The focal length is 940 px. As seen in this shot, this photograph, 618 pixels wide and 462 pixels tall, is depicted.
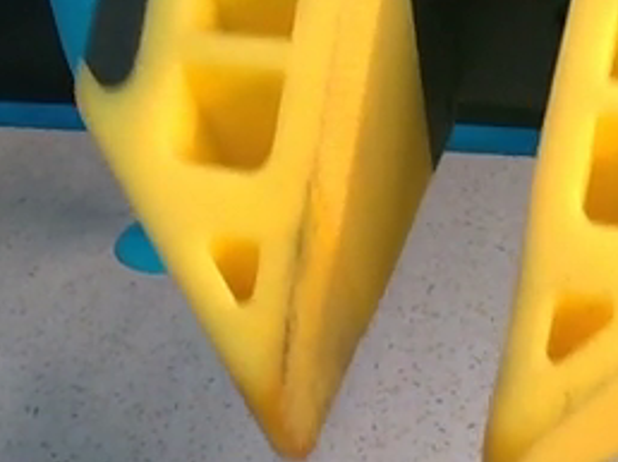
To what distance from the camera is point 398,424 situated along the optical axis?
41.6 cm

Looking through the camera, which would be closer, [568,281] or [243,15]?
[568,281]

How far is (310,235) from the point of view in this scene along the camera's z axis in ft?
0.29

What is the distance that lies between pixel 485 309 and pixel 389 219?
0.39 m

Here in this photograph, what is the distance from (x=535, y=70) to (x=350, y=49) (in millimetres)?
58

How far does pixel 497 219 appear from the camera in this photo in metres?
0.58

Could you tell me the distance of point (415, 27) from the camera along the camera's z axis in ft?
0.38

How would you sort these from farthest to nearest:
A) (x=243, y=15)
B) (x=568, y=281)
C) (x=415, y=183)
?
(x=415, y=183) → (x=243, y=15) → (x=568, y=281)

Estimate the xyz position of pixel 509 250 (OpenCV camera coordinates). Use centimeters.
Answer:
(11.8, 1.1, 54.2)

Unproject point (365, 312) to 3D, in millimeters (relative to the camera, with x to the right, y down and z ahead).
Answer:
(7, 10, 108)

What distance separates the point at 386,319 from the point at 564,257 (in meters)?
0.42

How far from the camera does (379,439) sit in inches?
16.10

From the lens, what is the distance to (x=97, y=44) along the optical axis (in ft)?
0.32

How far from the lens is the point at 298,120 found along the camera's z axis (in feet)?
0.29

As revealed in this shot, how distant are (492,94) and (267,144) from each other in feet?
0.20

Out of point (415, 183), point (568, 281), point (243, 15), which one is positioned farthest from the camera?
point (415, 183)

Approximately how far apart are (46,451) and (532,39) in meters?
0.35

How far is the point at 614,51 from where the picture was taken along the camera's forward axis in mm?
84

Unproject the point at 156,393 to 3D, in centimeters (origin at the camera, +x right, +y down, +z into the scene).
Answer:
(-7.2, 7.9, 45.4)

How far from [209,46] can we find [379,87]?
0.73 inches

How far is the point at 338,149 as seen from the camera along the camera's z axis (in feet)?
0.30

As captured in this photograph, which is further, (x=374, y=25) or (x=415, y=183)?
(x=415, y=183)

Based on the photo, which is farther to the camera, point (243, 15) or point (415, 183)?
point (415, 183)
